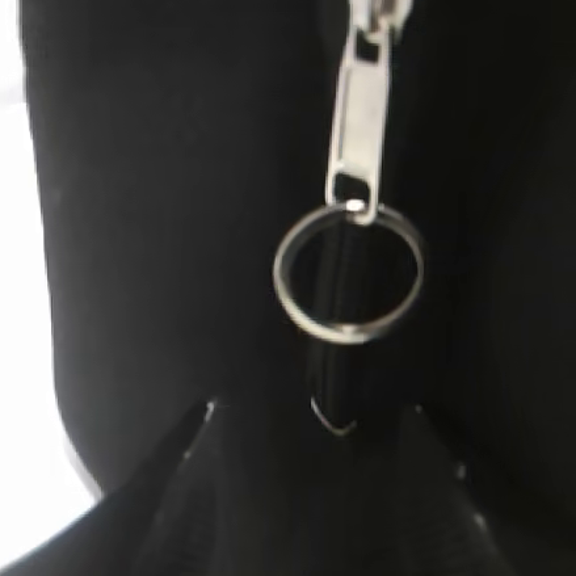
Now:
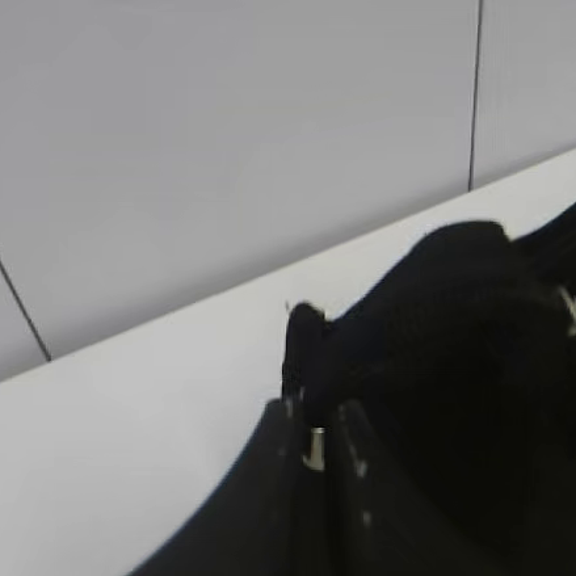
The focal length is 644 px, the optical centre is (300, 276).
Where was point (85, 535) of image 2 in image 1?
out of view
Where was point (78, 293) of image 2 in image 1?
out of view
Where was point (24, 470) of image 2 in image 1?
out of view
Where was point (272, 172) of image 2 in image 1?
out of view
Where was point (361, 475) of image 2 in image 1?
on the gripper
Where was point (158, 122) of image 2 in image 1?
out of view
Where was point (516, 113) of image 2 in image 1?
out of view
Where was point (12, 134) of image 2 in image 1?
out of view
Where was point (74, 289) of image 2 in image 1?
out of view
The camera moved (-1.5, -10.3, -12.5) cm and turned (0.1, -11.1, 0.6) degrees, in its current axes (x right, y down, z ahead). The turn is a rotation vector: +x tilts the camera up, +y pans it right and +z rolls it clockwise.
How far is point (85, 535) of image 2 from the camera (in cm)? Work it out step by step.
In image 1: out of view, so can't triangulate
Depth ≈ 35.0 cm
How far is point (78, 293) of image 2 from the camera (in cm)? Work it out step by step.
In image 1: out of view, so can't triangulate
Depth ≈ 45.8 cm
